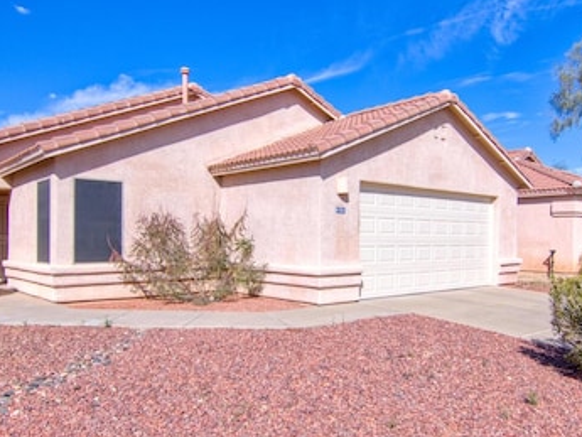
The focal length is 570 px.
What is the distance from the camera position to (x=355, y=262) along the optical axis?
11478 mm

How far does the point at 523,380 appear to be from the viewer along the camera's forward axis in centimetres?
586

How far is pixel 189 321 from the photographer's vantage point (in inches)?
355

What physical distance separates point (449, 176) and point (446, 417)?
943 cm

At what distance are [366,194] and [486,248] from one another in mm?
4892

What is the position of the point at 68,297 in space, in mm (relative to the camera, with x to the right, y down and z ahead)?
(-4342, 1557, 11177)

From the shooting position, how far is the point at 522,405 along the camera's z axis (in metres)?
5.10

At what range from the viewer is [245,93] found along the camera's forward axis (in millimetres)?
13812

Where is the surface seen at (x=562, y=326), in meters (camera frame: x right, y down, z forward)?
(3.05, 1.21, 6.25)

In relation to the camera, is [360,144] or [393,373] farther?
[360,144]

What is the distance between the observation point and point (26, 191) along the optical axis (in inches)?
503

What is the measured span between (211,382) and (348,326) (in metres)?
3.22

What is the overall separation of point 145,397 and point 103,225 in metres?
6.95

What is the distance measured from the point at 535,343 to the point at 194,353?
461 centimetres

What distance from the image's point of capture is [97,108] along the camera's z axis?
15.5 meters

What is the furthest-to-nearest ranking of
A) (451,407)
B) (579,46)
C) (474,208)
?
(579,46), (474,208), (451,407)

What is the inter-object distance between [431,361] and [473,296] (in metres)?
6.85

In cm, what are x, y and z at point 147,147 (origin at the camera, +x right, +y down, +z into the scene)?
(-306, -151, 1230)

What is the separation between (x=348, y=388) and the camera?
5.47 meters

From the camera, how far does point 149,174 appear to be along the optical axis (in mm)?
12294

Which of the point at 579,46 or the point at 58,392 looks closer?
the point at 58,392

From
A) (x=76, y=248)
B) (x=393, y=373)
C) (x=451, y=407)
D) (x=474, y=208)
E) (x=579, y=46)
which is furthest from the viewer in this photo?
(x=579, y=46)

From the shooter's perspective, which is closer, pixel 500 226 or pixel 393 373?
pixel 393 373
